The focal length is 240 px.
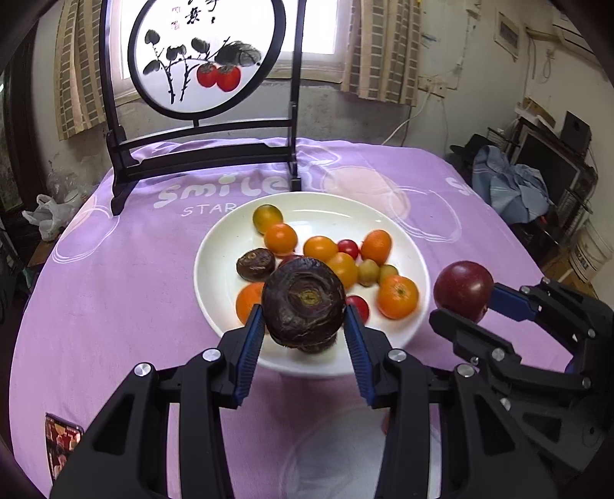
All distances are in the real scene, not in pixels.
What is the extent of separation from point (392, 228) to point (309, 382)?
0.712ft

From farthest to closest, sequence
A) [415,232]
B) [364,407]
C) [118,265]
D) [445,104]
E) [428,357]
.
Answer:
[445,104], [415,232], [118,265], [428,357], [364,407]

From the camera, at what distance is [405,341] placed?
180mm

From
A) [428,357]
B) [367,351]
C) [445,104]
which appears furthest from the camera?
[445,104]

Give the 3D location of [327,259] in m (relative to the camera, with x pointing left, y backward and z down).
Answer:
(-0.025, -0.249, 0.007)

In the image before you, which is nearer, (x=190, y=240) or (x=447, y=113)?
(x=190, y=240)

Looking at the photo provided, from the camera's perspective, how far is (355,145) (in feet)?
1.709

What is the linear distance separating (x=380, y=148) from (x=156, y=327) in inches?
23.10

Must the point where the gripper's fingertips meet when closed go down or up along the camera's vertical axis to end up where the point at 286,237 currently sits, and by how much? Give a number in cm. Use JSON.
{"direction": "up", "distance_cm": 5.2}

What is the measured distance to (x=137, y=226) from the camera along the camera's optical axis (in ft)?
0.978

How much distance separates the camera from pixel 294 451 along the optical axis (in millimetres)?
141

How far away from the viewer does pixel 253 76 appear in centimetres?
26.6

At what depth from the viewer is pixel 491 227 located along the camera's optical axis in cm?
36.2

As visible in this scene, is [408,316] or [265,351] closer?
[265,351]

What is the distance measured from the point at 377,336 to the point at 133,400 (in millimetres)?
96

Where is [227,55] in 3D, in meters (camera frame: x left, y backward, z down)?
(0.111, -0.244, -0.290)

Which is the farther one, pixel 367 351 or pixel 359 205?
pixel 359 205

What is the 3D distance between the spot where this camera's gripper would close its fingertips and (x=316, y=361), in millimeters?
78

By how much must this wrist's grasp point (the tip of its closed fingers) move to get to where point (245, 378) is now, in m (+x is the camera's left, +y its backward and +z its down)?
(0.021, 0.054, 0.012)

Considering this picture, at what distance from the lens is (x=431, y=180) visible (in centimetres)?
44.3

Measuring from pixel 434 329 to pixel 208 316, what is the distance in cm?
17.1

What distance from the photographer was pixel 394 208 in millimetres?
366

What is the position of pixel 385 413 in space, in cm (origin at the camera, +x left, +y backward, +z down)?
(-7.4, -16.5, 14.3)

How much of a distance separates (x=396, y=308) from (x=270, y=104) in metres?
0.966

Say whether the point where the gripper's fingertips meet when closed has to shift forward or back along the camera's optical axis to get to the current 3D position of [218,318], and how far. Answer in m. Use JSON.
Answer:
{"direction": "forward", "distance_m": 0.062}

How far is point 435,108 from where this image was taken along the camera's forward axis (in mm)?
906

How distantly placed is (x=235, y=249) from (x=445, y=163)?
23.61 inches
